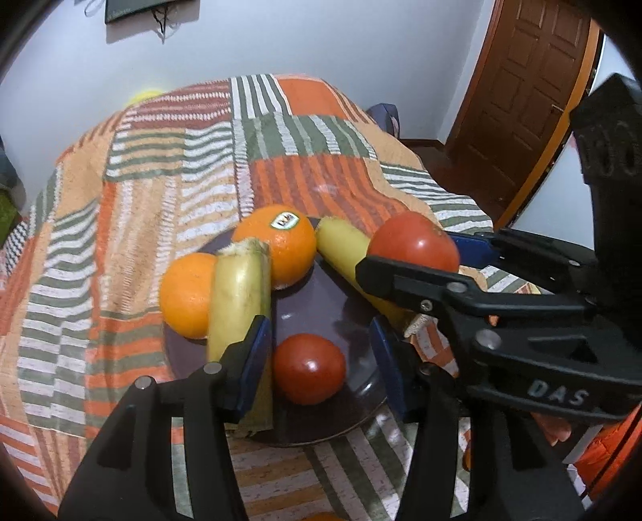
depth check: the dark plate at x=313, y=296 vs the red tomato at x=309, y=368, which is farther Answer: The dark plate.
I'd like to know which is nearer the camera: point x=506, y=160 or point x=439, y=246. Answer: Point x=439, y=246.
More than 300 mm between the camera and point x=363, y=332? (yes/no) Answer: No.
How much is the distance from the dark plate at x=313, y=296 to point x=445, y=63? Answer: 1931 mm.
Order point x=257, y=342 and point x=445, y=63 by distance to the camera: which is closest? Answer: Point x=257, y=342.
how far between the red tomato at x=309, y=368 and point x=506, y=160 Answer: 1945 mm.
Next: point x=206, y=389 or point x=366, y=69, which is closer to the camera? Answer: Point x=206, y=389.
